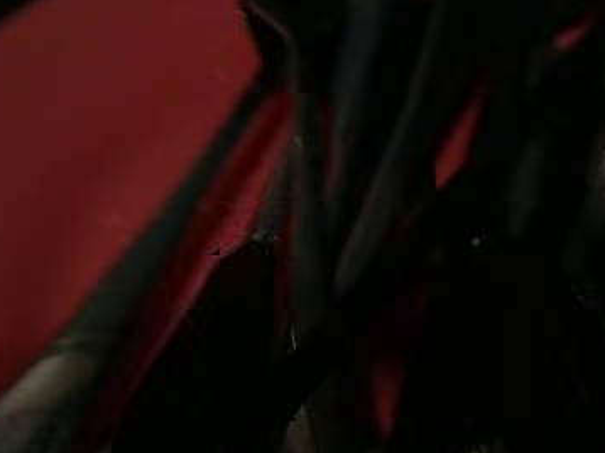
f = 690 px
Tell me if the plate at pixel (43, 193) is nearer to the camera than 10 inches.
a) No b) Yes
b)
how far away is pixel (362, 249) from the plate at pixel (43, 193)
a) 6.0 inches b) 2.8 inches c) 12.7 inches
b)
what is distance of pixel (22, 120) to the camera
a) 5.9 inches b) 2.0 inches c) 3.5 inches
a)
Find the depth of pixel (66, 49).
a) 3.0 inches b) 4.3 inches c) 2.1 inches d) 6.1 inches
d)
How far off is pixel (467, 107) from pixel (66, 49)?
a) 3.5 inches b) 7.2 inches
a)
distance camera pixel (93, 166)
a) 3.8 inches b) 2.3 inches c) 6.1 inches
c)
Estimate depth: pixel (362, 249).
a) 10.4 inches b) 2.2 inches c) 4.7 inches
c)
